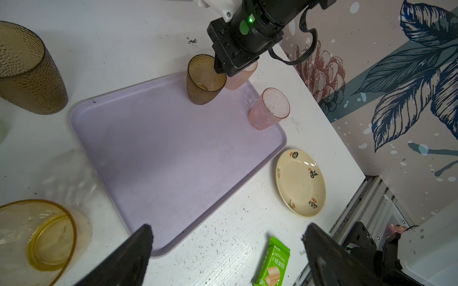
Robot self-check: advance 2 inches in gripper direction; still short of the green snack packet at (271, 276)?

Yes

Need the left-right offset of the green snack packet wrt the fingertips.

About 3.1 inches right, I think.

To line the tool tip up with the green snack packet, do you move up or down in the image?

Down, in its own frame.

Is the separation between the cream plate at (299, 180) and the tool tip below 8 inches?

No

quick check: the lilac tray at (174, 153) left or right of the tool tip

Easy: left.

From the camera, how far is the lilac tray?

The depth is 12.1 inches.

